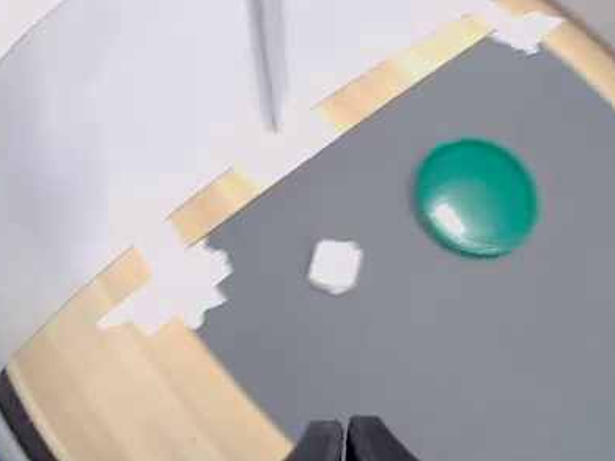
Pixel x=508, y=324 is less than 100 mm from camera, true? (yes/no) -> no
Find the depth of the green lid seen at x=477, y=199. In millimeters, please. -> 274 mm
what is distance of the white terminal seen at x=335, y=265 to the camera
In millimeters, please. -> 254 mm
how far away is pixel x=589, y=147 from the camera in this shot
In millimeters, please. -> 290 mm
